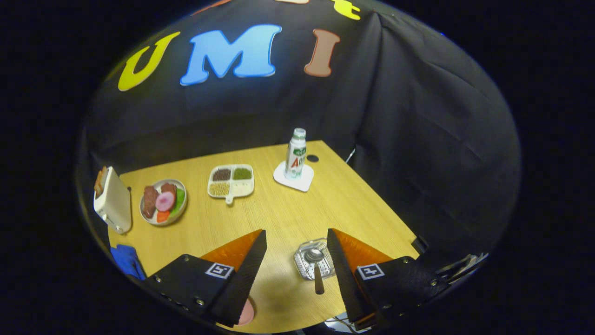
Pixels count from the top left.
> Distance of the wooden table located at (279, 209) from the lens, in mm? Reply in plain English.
Along the camera's viewing axis, the wooden table located at (279, 209) is 429 mm out.
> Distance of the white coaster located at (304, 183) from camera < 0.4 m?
No
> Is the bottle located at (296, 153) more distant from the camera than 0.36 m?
Yes
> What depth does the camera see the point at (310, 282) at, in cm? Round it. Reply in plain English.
The depth of the point at (310, 282) is 26 cm.
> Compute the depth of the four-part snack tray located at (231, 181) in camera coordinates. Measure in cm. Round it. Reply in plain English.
The distance from the camera to the four-part snack tray located at (231, 181) is 46 cm.
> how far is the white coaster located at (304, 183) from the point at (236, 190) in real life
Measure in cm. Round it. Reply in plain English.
The point at (236, 190) and the white coaster located at (304, 183) sit about 23 cm from each other.
